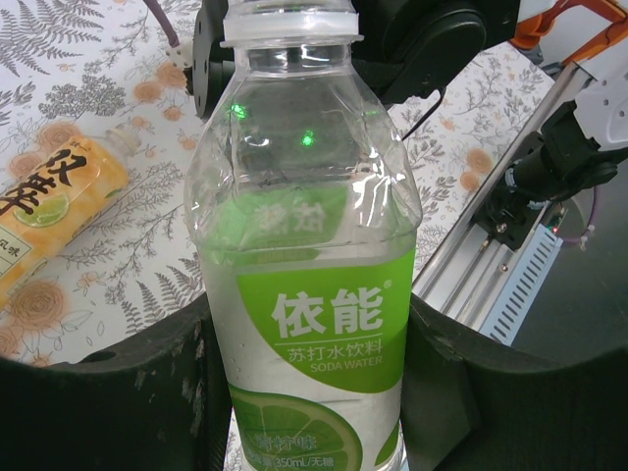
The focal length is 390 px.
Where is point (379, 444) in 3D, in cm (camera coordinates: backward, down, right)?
(-11.0, 6.0, 2.0)

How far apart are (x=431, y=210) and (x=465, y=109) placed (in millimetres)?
188

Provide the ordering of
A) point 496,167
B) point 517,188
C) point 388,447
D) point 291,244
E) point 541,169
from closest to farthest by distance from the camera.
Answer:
point 291,244
point 388,447
point 541,169
point 517,188
point 496,167

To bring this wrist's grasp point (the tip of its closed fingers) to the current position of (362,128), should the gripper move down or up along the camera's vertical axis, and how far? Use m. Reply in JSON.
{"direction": "up", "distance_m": 0.044}

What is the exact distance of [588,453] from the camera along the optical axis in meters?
0.040

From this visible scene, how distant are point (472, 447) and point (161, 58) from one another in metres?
0.510

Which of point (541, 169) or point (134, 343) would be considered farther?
point (541, 169)

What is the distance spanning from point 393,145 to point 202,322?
6.5 centimetres

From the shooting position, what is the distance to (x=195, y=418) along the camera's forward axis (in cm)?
8.8

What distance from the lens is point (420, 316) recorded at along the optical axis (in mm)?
100

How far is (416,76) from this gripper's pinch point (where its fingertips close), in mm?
117

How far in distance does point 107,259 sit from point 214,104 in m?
0.234

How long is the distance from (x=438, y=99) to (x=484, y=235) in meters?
0.208

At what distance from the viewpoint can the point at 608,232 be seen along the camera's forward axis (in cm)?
54.0

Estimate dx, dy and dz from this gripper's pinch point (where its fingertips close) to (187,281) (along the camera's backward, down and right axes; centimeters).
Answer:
(-22.6, 2.5, -12.1)

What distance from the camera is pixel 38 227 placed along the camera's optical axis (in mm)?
308

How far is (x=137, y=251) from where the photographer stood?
37.4 centimetres

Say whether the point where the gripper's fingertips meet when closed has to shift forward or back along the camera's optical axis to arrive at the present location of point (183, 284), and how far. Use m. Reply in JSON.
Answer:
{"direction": "forward", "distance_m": 0.224}

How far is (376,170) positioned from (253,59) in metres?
0.039

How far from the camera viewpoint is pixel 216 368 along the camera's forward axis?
10.5cm

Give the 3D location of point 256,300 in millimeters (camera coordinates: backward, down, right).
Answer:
(-88, 15, -12)

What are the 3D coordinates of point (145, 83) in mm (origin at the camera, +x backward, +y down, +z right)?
(-441, -176, -190)

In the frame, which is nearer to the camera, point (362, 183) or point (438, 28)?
point (362, 183)

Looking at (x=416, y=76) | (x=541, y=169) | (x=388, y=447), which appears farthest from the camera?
(x=541, y=169)

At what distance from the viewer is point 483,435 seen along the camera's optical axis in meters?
0.061

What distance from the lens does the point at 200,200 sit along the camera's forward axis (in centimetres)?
8.9
